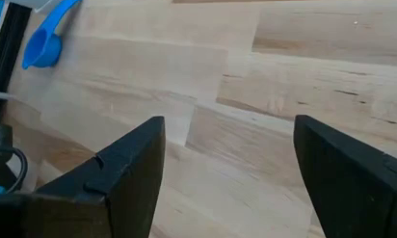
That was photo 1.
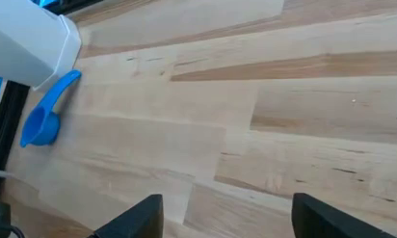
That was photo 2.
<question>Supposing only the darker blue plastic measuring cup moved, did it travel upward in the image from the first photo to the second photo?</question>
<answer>no</answer>
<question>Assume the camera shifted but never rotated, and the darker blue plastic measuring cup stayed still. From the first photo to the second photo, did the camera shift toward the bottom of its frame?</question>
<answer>no</answer>
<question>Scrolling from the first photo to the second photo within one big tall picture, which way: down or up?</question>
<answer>up</answer>
